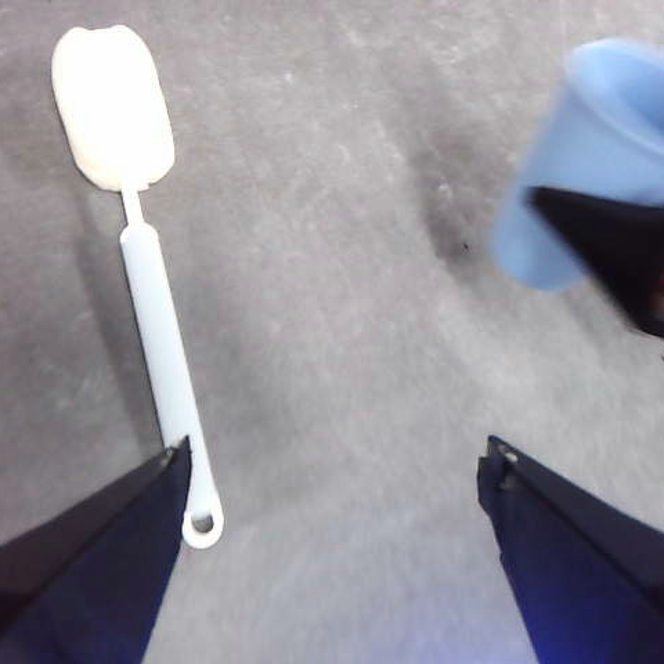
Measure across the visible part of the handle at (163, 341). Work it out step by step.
Physical span ≈ 17.8 cm
Opposite edges: (136, 215), (208, 547)
Apparent span = √((208 − 136)² + (547 − 215)²) = 340 px
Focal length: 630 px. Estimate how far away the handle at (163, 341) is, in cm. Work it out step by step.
Distance = focal length × physical span / apparent span = 630 × 17.8 / 340 = 33.0 cm
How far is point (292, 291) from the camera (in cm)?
37.4
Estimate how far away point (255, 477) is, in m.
0.322
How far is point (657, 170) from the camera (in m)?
0.273
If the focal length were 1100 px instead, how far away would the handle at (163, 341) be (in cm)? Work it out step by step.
Distance = focal length × physical span / apparent span = 1100 × 17.8 / 340 = 57.6 cm
